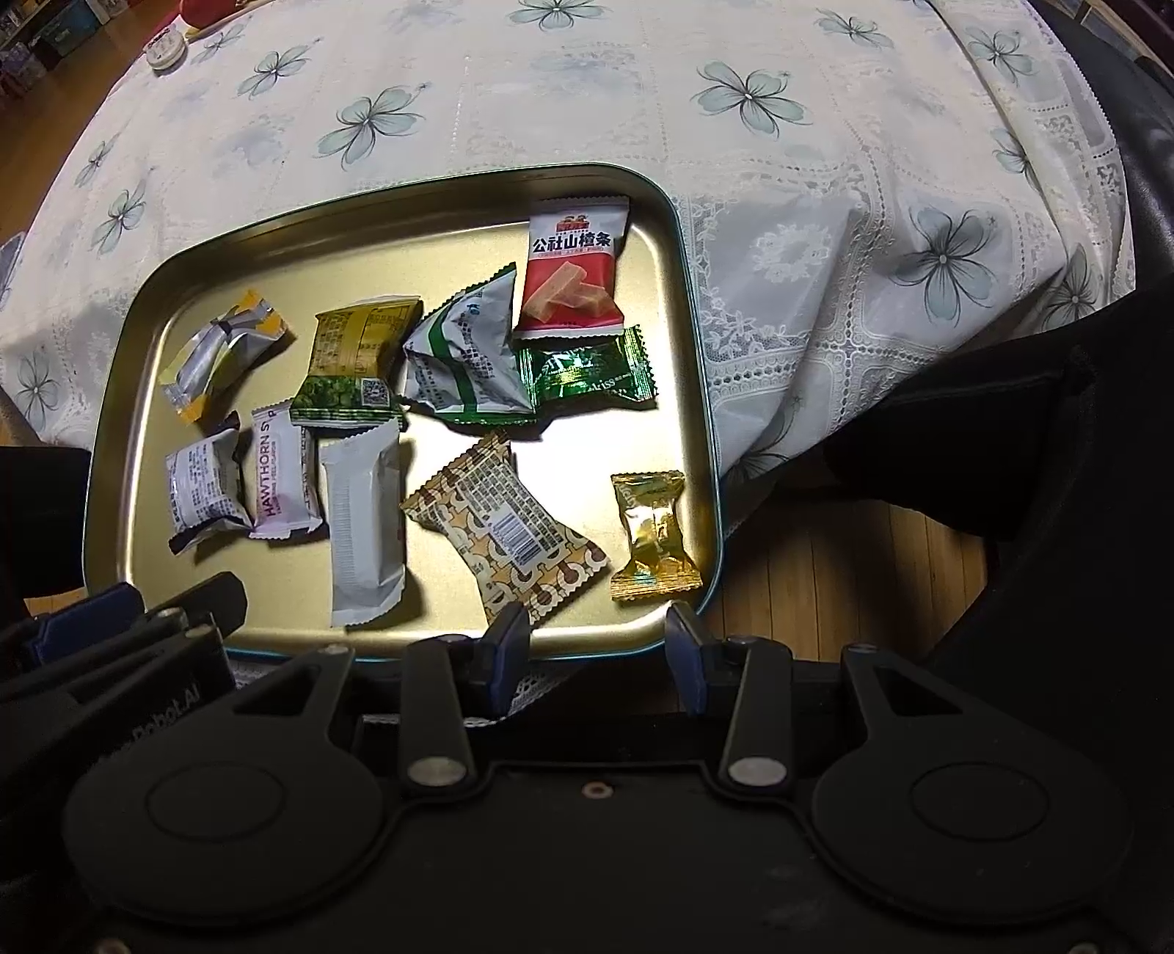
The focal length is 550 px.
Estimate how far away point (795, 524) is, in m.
0.510
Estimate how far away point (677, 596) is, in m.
0.205
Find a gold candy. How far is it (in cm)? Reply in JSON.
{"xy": [652, 535], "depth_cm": 20.7}
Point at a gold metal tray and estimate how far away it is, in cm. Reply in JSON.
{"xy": [682, 243], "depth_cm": 20.6}
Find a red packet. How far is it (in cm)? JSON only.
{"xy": [573, 271], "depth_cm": 22.7}
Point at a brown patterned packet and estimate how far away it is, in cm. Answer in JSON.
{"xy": [507, 529], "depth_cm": 20.0}
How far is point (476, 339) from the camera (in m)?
0.204
